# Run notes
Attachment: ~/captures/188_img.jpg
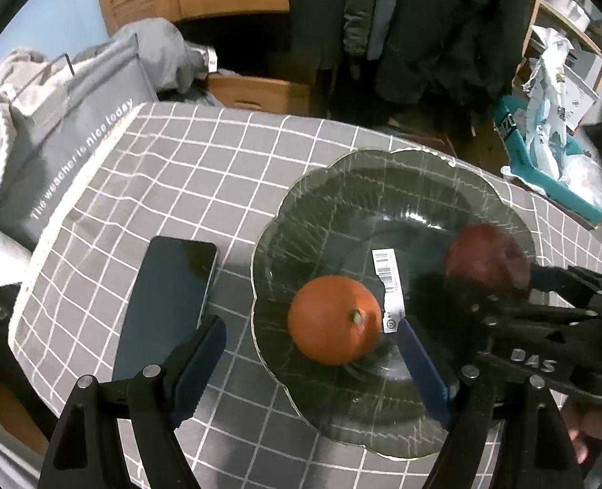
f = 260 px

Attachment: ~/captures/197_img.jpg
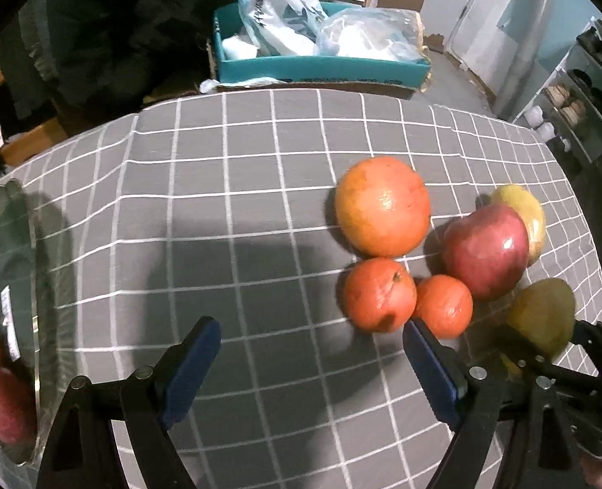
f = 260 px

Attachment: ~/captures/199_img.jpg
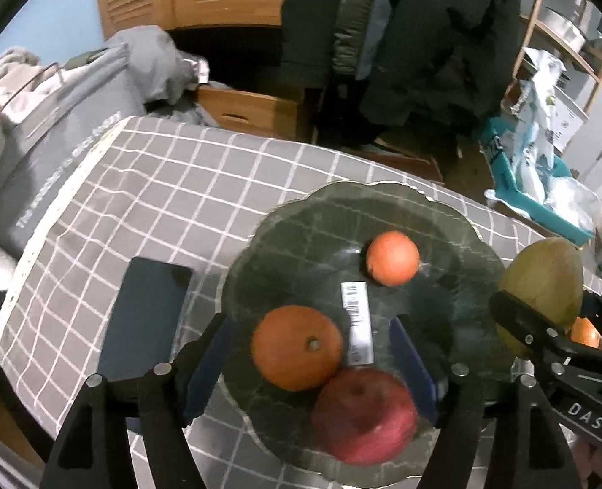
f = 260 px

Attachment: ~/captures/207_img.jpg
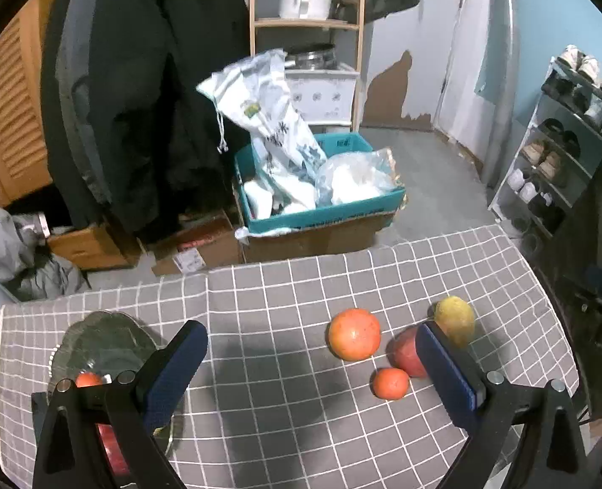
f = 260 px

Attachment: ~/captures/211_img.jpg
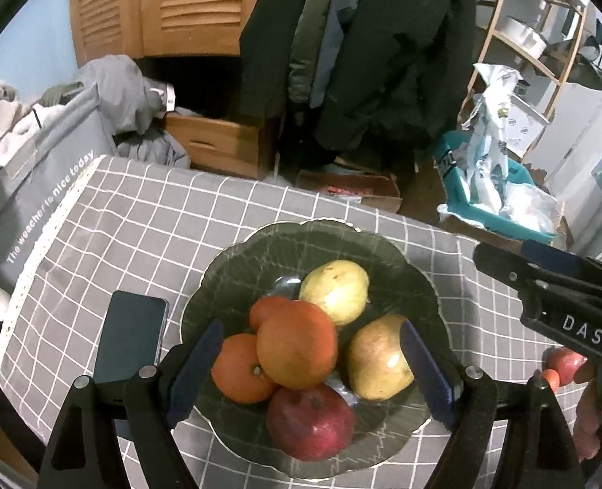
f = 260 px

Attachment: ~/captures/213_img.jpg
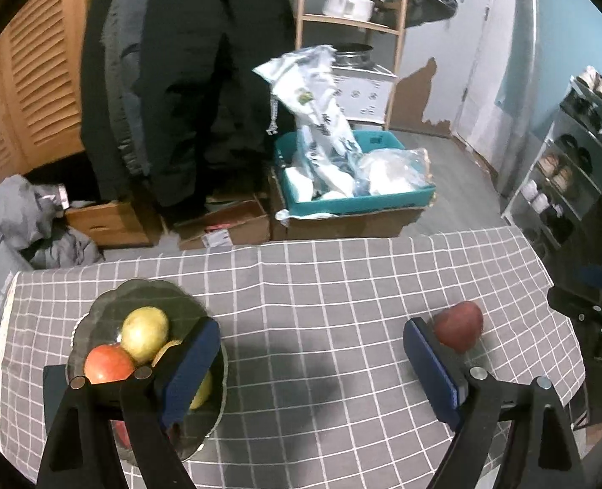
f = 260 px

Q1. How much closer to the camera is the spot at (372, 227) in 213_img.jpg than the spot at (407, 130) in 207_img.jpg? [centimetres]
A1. 102.3

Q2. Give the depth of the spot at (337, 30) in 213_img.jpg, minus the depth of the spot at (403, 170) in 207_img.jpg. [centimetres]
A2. -55.8

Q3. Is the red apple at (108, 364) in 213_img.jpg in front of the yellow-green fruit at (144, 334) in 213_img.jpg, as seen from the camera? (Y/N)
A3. Y.

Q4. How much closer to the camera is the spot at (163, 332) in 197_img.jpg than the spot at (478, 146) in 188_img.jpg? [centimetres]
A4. 35.2

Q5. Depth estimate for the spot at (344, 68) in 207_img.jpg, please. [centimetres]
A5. 63.3

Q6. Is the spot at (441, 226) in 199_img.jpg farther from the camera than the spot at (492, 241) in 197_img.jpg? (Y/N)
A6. Y.

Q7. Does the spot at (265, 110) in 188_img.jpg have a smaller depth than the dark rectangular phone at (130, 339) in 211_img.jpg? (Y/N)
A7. N.

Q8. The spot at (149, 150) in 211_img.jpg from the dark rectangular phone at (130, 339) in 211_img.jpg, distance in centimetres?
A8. 59.8

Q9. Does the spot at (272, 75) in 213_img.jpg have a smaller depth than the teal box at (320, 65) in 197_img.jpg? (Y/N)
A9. N.

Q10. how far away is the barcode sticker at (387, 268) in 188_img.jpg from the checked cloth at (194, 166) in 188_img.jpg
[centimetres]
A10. 22.9

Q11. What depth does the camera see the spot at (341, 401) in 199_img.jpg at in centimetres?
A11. 13.3

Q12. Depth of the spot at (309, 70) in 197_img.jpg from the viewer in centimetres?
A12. 30.8

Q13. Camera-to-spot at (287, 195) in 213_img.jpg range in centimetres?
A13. 53.2

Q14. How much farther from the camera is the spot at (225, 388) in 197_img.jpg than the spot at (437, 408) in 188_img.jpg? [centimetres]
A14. 6.8

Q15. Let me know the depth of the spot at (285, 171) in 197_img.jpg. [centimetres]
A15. 19.1

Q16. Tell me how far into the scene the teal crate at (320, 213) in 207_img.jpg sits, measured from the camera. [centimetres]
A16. 50.7

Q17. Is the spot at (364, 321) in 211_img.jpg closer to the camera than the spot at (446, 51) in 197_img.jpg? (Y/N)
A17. Y.

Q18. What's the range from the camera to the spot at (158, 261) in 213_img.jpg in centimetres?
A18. 35.9

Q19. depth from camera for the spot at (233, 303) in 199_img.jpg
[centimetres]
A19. 17.5

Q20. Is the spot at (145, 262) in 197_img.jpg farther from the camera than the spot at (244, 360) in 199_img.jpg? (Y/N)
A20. N.

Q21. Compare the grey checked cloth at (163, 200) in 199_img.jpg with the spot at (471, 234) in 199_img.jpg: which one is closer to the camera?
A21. spot at (471, 234) in 199_img.jpg

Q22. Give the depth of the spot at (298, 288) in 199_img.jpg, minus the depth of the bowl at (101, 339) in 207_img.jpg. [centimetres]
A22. -7.0

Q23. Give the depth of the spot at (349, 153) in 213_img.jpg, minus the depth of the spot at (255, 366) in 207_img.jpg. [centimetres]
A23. 28.5

